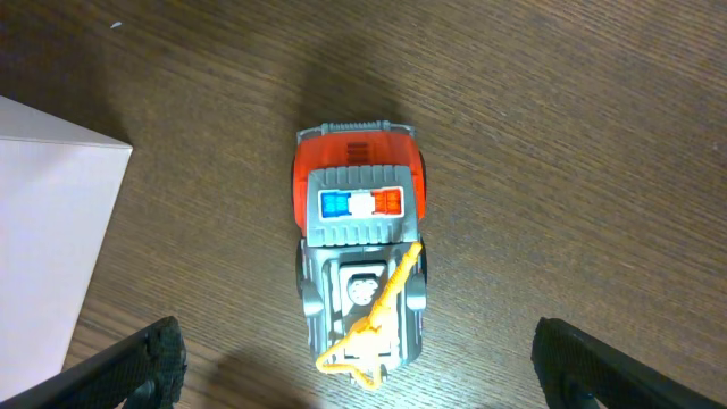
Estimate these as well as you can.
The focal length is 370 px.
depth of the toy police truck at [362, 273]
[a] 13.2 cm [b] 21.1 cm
a
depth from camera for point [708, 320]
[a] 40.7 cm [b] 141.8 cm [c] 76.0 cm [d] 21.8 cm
d
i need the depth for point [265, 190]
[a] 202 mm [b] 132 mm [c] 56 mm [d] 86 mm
a
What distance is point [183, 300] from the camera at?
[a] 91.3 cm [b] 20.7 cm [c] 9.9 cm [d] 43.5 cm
b
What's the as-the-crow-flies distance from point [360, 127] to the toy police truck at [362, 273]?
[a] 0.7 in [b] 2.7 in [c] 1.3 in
b
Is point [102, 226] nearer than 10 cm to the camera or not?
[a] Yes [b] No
b
